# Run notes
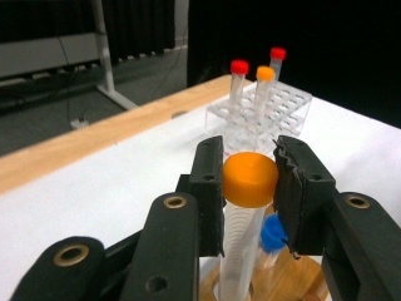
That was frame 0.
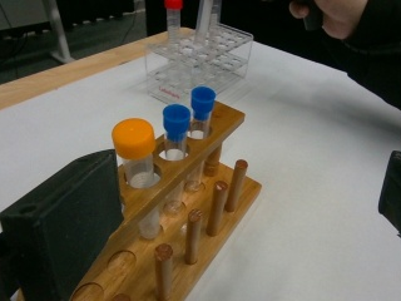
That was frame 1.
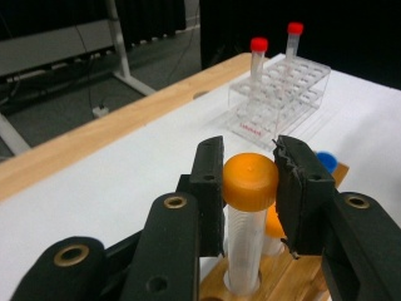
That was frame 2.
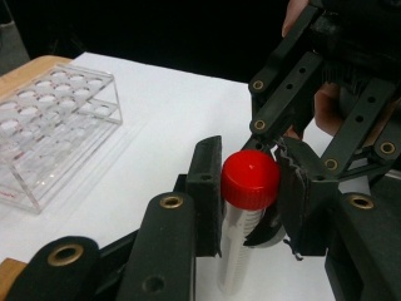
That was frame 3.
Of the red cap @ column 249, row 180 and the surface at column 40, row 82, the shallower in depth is the red cap @ column 249, row 180.
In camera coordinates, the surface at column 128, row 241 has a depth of 70 mm.
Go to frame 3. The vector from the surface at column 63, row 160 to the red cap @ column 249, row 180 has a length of 291 mm.
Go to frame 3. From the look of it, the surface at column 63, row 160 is 324 mm from the camera.
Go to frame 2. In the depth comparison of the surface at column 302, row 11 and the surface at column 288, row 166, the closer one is the surface at column 288, row 166.
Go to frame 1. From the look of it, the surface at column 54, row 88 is 437 mm from the camera.
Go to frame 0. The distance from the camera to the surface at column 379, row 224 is 58 mm.
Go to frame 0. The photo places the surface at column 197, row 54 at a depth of 1518 mm.
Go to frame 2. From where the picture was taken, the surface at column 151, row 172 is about 347 mm away.
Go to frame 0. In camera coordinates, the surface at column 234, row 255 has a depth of 110 mm.
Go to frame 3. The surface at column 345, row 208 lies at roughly 64 mm from the camera.
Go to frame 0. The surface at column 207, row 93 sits 602 mm from the camera.
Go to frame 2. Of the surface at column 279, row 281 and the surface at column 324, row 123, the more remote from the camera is the surface at column 324, row 123.
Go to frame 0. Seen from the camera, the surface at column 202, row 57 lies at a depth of 1516 mm.
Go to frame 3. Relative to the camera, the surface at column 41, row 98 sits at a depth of 303 mm.
